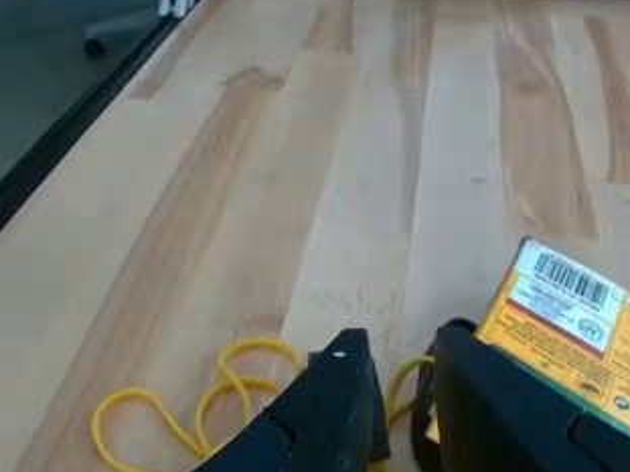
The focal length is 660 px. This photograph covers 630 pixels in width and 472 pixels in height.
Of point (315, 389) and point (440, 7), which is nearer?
point (315, 389)

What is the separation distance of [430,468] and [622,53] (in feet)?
1.21

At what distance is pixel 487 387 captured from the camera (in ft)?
0.27

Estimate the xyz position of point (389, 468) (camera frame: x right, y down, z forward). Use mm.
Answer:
(25, 76, 214)

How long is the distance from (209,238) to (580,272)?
6.33 inches

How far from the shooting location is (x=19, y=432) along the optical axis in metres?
0.23

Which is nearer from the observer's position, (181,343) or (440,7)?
(181,343)

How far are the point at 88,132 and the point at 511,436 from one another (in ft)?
1.15

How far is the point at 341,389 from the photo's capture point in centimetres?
8.2

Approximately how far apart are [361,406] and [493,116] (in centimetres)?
33.9

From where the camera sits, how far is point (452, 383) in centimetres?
9.6

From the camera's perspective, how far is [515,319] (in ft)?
0.73

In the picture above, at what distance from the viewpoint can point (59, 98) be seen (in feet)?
7.17

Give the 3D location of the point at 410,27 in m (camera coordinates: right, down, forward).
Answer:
(0.071, -0.155, 0.495)

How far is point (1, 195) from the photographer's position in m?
0.33

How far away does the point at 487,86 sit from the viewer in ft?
1.38

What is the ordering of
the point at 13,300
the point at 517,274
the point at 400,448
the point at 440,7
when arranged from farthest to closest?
the point at 440,7, the point at 13,300, the point at 517,274, the point at 400,448

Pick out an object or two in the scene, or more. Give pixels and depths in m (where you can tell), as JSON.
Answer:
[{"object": "yellow rubber bands", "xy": [205, 424]}, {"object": "yellow-and-green crayon box", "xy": [592, 339], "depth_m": 0.225}]
